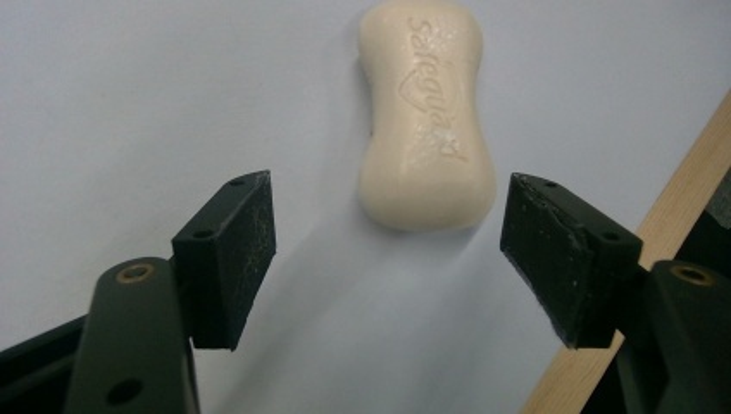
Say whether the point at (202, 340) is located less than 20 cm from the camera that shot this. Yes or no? Yes.
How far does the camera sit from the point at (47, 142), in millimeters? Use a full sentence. The estimated depth of the point at (47, 142) from the camera is 144 mm.
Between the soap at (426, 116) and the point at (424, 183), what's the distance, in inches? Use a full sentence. The actual distance between the soap at (426, 116) and the point at (424, 183) is close to 1.0 in.
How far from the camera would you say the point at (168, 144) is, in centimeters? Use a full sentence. The point at (168, 144) is at a depth of 15.0 cm.
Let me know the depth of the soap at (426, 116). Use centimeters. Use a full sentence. In this image, the depth of the soap at (426, 116) is roughly 13.3 cm.
